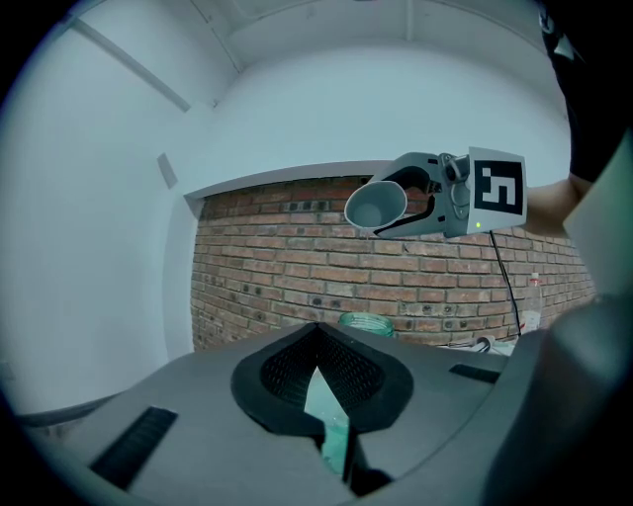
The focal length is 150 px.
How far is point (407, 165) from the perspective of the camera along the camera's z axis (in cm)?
16.0

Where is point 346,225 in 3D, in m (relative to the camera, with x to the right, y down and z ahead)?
(0.118, -0.107, 0.589)

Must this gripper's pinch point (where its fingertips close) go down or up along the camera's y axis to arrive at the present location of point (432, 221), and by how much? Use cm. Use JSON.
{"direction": "up", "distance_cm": 9.1}

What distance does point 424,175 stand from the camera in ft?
0.515

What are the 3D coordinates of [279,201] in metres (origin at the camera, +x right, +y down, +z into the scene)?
(-0.182, -0.247, 0.686)

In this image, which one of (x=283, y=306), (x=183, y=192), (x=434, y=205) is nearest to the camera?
(x=434, y=205)

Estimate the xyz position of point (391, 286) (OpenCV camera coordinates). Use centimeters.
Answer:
(27.7, 12.7, 52.1)

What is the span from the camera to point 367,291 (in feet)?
1.766

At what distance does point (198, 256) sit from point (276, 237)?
23.52 inches

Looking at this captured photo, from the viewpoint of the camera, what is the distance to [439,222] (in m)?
0.152

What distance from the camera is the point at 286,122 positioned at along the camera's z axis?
1.888 feet

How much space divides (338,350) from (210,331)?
101.0 centimetres

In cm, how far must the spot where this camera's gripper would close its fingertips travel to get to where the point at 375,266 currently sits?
48.1

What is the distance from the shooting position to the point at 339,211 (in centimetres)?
60.4

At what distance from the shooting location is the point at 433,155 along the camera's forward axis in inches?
5.55

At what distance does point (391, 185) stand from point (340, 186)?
1.607ft

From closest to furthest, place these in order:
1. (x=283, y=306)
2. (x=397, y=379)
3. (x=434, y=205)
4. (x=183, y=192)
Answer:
(x=397, y=379), (x=434, y=205), (x=283, y=306), (x=183, y=192)

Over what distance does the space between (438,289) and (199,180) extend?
1289mm

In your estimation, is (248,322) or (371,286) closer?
(371,286)

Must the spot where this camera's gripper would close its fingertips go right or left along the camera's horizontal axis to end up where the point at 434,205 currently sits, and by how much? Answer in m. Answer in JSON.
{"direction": "right", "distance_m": 0.137}

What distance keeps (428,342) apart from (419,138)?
78.0cm

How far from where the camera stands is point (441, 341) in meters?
0.433

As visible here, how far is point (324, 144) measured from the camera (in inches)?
19.86

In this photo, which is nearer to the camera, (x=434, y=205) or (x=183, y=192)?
(x=434, y=205)

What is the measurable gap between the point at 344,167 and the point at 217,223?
76.5 cm

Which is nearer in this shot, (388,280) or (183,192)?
(388,280)

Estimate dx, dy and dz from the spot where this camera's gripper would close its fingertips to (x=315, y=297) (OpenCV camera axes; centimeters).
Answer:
(-1.7, 13.0, 47.7)
